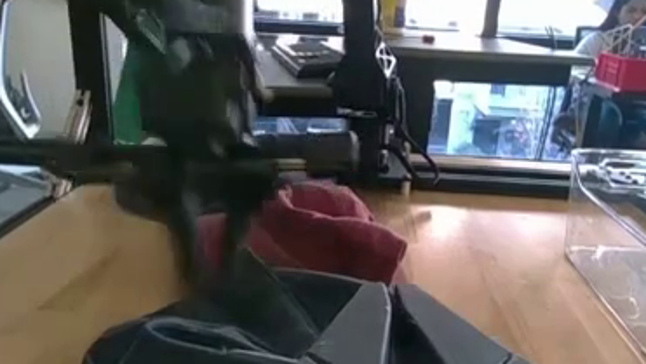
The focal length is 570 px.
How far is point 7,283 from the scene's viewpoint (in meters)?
0.489

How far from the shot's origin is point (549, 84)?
1.219m

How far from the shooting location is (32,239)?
0.579 metres

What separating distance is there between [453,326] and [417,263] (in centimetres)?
48.2

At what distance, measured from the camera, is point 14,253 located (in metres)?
0.547

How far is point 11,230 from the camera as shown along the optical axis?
598 millimetres

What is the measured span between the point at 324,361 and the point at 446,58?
3.822ft

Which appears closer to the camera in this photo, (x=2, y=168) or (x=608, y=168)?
(x=608, y=168)

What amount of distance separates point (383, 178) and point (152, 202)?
46.3 cm

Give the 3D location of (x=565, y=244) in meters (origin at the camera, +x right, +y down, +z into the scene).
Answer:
(0.267, 0.069, 0.610)

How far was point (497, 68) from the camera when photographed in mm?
1198

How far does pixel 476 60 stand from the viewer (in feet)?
3.893

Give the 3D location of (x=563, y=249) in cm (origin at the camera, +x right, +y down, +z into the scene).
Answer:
(26.1, 7.4, 60.0)

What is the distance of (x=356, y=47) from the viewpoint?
67.4 cm

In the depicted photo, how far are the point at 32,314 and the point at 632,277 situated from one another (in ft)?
1.689

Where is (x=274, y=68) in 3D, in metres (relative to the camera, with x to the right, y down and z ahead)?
(-0.106, -0.249, 1.272)

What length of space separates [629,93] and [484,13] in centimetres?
113.1

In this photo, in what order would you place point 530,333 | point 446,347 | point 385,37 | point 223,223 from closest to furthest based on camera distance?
point 446,347
point 223,223
point 530,333
point 385,37

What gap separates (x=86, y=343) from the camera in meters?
0.407

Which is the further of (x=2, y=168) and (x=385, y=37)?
(x=385, y=37)

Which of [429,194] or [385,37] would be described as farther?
[385,37]

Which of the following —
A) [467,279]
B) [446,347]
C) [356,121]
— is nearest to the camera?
[446,347]

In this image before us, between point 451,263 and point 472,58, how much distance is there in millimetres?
735
